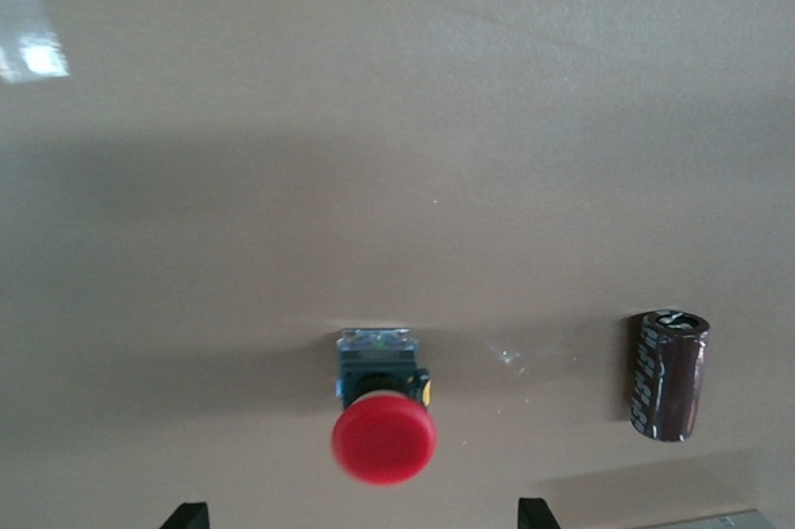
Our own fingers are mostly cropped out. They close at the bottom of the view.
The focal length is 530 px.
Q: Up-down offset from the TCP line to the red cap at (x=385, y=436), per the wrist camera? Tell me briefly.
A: 16 mm up relative to the gripper axis.
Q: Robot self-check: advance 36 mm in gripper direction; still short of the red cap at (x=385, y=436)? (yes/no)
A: no
